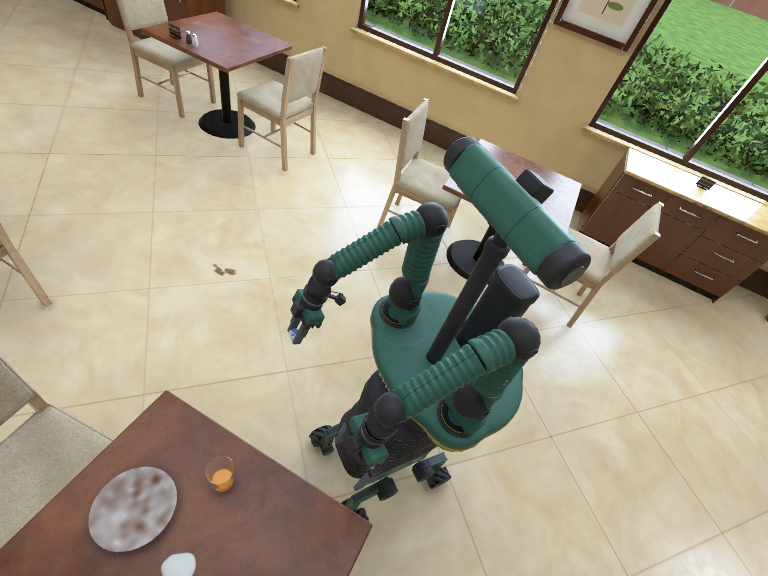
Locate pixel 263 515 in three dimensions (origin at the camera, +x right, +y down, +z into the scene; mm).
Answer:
(-349, 658, 1183)

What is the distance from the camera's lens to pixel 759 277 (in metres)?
3.724

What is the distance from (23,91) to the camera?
346.6 centimetres

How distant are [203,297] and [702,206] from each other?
3.658 m

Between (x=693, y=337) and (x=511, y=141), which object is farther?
(x=511, y=141)

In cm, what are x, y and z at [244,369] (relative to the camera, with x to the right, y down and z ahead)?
(-76.9, 45.0, 225.5)

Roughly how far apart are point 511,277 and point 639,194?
2.817 m

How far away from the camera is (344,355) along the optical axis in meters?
2.448

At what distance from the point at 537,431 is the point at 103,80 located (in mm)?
4722

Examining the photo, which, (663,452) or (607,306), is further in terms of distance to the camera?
(607,306)

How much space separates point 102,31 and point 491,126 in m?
4.324

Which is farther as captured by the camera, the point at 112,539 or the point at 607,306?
the point at 607,306

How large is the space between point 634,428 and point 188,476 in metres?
2.544

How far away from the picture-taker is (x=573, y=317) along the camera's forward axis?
2.937 metres

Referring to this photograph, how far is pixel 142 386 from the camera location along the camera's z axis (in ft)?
6.820

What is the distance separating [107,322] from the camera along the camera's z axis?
226.5 centimetres

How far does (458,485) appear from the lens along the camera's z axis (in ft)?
6.859

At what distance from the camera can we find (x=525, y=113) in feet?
12.454

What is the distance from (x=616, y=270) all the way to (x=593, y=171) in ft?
5.495

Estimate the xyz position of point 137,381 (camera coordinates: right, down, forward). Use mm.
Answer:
(-1260, 478, 2090)

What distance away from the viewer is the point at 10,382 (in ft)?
4.300

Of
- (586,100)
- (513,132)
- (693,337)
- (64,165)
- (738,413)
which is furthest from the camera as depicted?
(513,132)

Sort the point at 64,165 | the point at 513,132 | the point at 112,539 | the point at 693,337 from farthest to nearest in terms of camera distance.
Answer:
the point at 513,132, the point at 693,337, the point at 64,165, the point at 112,539
